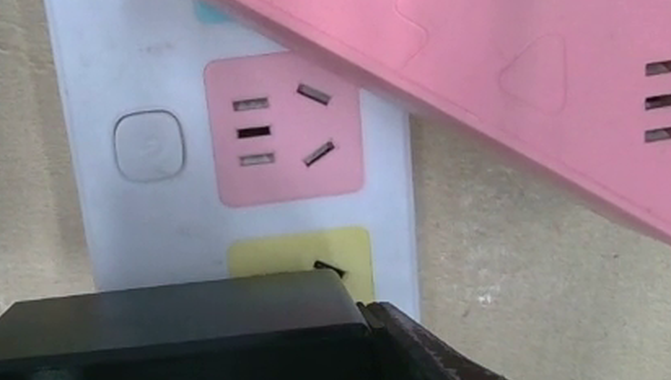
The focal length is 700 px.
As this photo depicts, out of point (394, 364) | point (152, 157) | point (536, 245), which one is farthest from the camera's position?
point (536, 245)

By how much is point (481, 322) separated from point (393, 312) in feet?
0.29

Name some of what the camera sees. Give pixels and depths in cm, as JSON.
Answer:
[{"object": "free pink socket", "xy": [280, 129], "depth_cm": 15.8}, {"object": "white power strip", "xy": [149, 219], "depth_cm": 15.8}, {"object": "yellow socket", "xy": [310, 255], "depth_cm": 16.6}]

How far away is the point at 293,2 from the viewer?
0.12m

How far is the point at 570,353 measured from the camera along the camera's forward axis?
22.0cm

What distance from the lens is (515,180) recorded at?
0.20m

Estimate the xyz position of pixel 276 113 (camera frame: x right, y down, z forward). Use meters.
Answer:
(-0.014, -0.017, 0.157)

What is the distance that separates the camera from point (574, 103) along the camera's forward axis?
138 millimetres

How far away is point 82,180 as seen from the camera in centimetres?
15.4

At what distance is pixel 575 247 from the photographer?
21.2 cm

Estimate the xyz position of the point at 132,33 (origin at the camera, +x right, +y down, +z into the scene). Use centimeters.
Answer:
(-4.4, -3.4, 14.8)

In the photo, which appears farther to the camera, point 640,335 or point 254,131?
point 640,335

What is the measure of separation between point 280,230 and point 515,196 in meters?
0.07

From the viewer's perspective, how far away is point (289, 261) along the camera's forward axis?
166 mm

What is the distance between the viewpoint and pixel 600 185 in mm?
144

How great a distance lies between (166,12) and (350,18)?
4.6 cm

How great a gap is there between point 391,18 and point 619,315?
0.443 ft

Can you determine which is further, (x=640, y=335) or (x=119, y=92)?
(x=640, y=335)
